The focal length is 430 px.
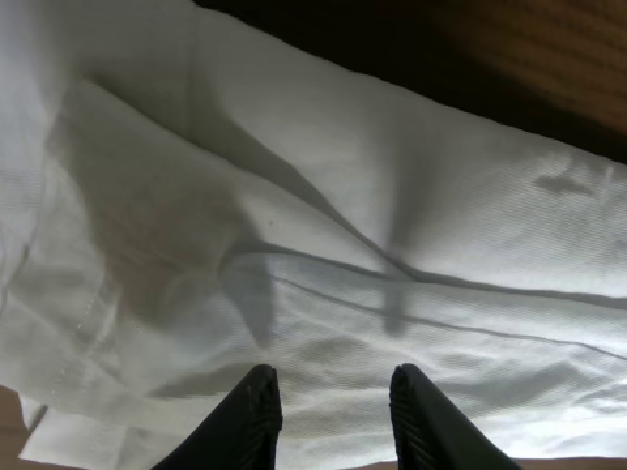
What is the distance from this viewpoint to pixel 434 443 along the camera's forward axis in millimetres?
62

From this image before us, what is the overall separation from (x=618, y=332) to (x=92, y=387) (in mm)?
141

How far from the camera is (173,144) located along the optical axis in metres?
0.080

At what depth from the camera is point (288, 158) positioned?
8.4 cm

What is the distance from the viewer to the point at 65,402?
10.3cm

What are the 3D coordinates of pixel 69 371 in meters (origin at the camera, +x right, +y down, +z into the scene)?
(-0.055, 0.031, 0.099)

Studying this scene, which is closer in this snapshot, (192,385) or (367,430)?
(192,385)

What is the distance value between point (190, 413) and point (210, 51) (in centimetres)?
8.2

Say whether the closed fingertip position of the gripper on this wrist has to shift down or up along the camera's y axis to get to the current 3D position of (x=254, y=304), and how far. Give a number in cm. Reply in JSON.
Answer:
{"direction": "up", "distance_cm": 1.8}

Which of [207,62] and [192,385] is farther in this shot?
[192,385]

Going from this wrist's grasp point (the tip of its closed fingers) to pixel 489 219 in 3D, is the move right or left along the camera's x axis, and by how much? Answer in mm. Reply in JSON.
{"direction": "right", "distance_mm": 35}

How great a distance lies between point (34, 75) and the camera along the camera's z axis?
0.073 metres

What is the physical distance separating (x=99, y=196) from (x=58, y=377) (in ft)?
0.157

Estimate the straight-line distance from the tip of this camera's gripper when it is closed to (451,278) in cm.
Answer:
3.9

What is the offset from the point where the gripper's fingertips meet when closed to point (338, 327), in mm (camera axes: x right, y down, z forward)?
(2, -12, 8)

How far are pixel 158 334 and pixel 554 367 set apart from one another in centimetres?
11.2

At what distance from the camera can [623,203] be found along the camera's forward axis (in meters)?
0.097

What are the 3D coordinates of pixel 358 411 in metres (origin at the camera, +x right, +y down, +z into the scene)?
(0.013, 0.050, 0.120)

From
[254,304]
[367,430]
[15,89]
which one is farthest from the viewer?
[367,430]

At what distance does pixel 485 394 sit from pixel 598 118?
3.32 inches

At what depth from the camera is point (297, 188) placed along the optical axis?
3.43 inches

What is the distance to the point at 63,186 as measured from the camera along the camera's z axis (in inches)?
3.14

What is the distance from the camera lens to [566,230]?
0.097 meters

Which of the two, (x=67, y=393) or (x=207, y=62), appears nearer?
(x=207, y=62)

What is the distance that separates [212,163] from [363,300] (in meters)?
0.047

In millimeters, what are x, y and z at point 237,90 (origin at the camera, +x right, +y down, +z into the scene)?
(-14, -26, 77)

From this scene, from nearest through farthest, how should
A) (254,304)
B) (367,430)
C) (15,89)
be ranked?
(15,89)
(254,304)
(367,430)
